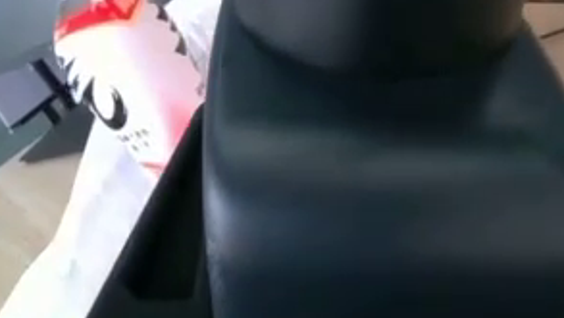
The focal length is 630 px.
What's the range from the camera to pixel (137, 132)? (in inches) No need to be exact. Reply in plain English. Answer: Seen from the camera, pixel (137, 132) lies at a depth of 14 inches.
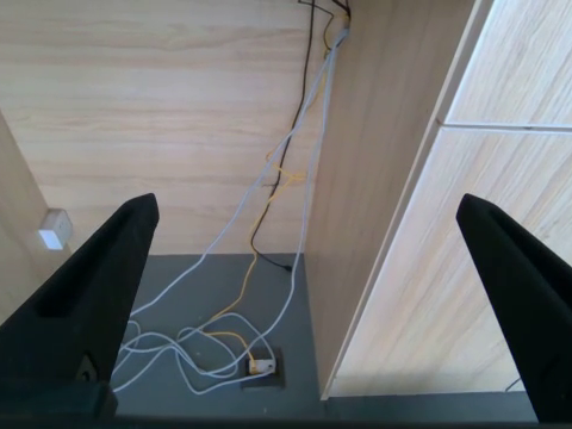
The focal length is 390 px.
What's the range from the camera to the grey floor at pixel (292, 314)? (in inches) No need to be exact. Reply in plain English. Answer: Seen from the camera, the grey floor at pixel (292, 314) lies at a depth of 46 inches.
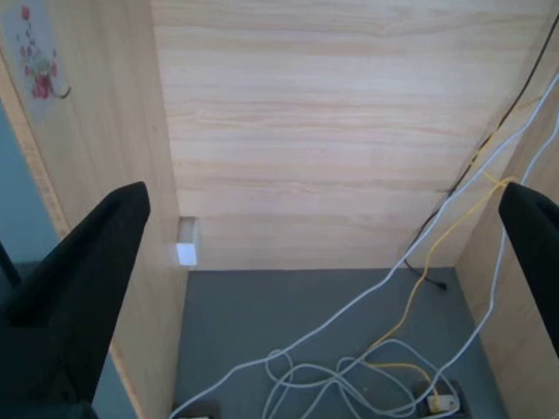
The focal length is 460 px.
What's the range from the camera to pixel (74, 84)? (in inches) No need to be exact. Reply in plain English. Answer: Seen from the camera, pixel (74, 84) lies at a depth of 16 inches.
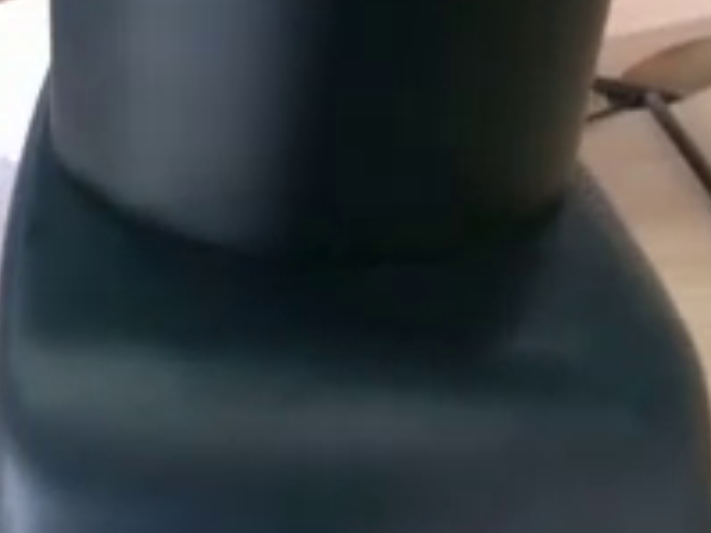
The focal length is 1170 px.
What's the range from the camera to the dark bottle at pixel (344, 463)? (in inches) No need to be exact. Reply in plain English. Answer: Seen from the camera, the dark bottle at pixel (344, 463) lies at a depth of 2 inches.
